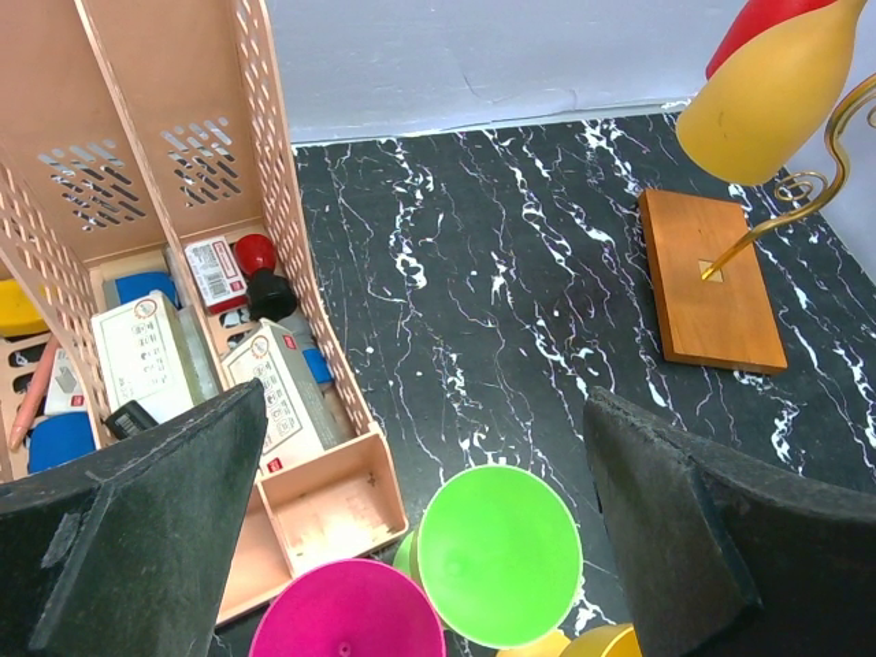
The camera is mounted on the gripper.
**For a 1.5 cm opening, is the red disc near x=253, y=249 narrow enough?**
no

**What distance separates the red disc near x=253, y=249 from the green cup near x=494, y=555, in centimetres? Round it. Digits only.**
32

**How far from the camera would you say the green cup near x=494, y=555 is, in centimetres? Round it. Digits only.**
32

